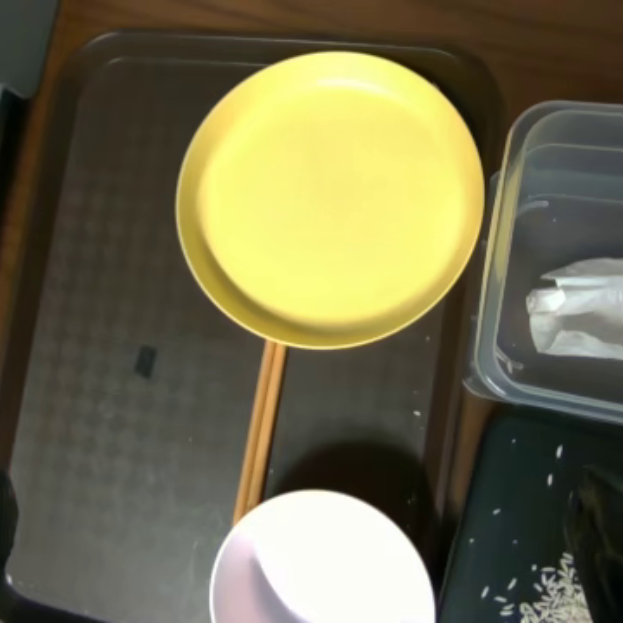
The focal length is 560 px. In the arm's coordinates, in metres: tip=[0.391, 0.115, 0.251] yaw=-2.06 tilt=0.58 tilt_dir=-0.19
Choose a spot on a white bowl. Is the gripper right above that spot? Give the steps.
White bowl: at (317, 561)
Where the gripper would land: (364, 417)
Gap right in the image ≈ -0.029 m
Gap up in the image ≈ -0.087 m
Image right, in the arm's axes = (cos(yaw), sin(yaw)) = (cos(-2.06), sin(-2.06)) = (-0.470, -0.883)
Image up, in the arm's axes = (-sin(yaw), cos(yaw)) = (0.883, -0.470)
Move = gap right × image right + gap up × image up = -0.029 × (-0.470, -0.883) + (-0.087) × (0.883, -0.470) = (-0.063, 0.066) m
Goal = tip + move = (0.391, 0.115) + (-0.063, 0.066) = (0.328, 0.181) m
Length of the move = √((-0.063)² + 0.066²) = 0.091 m
Lined up (within 0.02 m)? 0.091 ≥ 0.02, so no
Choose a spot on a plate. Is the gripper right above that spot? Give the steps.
Plate: at (333, 182)
Where the gripper would land: (364, 417)
Gap right in the image ≈ -0.019 m
Gap up in the image ≈ 0.148 m
Image right, in the arm's axes = (cos(yaw), sin(yaw)) = (cos(-2.06), sin(-2.06)) = (-0.470, -0.883)
Image up, in the arm's axes = (-sin(yaw), cos(yaw)) = (0.883, -0.470)
Move = gap right × image right + gap up × image up = -0.019 × (-0.470, -0.883) + 0.148 × (0.883, -0.470) = (0.140, -0.053) m
Goal = tip + move = (0.391, 0.115) + (0.140, -0.053) = (0.531, 0.062) m
Length of the move = √(0.140² + (-0.053)²) = 0.150 m
Lined up (within 0.02 m)? 0.150 ≥ 0.02, so no
